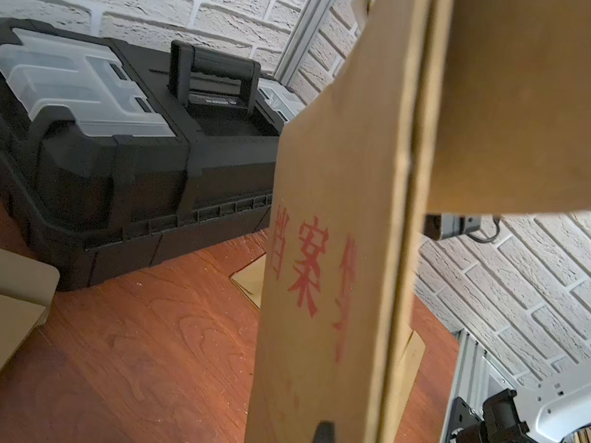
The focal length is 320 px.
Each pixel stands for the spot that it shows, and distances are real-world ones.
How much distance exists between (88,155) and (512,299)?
0.783 meters

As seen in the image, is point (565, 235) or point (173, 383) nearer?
point (173, 383)

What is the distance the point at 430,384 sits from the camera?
562mm

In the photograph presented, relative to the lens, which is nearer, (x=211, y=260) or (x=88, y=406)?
(x=88, y=406)

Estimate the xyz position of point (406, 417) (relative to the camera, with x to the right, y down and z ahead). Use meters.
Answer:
(0.182, 0.301, 0.488)

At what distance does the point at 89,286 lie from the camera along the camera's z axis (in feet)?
1.288

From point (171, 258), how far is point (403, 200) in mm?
445

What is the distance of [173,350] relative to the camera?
0.392 m

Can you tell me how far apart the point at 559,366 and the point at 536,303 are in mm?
158

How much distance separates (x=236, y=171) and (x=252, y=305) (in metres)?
0.189

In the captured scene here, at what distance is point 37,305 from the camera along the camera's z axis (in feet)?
1.115

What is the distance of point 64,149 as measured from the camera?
289 mm

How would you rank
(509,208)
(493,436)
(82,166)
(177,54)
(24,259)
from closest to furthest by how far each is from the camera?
1. (509,208)
2. (82,166)
3. (24,259)
4. (177,54)
5. (493,436)

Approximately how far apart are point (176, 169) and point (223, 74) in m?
0.155

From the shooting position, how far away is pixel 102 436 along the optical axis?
31.3 cm

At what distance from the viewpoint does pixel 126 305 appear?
404 millimetres

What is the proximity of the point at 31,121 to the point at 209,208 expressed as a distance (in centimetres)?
16.6

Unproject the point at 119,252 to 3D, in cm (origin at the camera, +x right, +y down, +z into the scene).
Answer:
(-18.2, 3.3, 37.0)

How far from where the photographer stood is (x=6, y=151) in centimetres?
33.4

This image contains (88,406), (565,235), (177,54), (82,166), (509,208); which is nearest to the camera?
(509,208)

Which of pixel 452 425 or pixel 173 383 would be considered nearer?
pixel 173 383

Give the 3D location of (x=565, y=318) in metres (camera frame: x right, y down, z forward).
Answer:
(0.584, 0.197, 0.612)

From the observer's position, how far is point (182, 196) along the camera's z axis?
364mm
